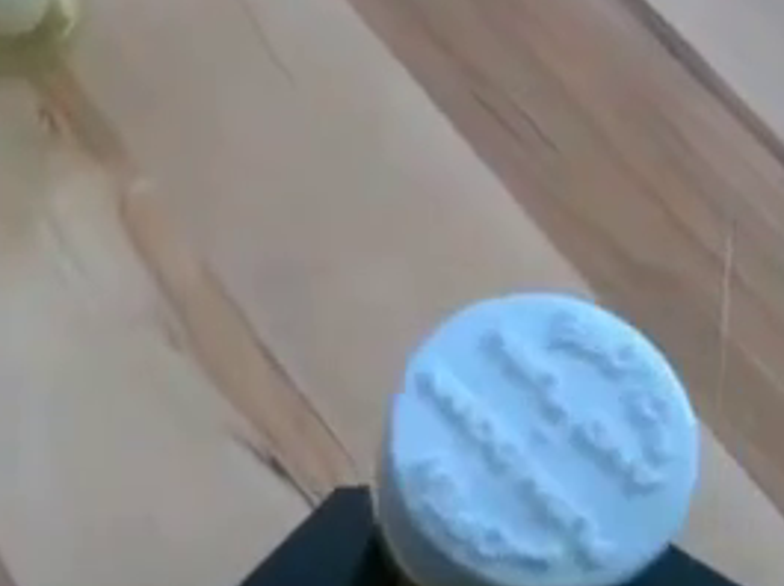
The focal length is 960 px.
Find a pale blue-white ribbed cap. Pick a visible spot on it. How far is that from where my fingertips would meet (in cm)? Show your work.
Where the fingertips would meet: pixel (472, 523), depth ~ 10.9 cm
Pale blue-white ribbed cap: pixel (539, 451), depth ~ 6.9 cm
Ahead = object depth - fingertip depth = 6.9 - 10.9 = -4.0 cm
Right of the fingertips ~ 0.1 cm
Down from the fingertips ~ -1.2 cm
Straight-line distance = sqrt(ahead**2 + right**2 + down**2) = sqrt((-4.0)**2 + 0.1**2 + (-1.2)**2) = 4.2 cm
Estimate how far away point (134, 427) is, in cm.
12.8
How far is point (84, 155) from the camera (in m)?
0.142
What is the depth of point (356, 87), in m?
0.151
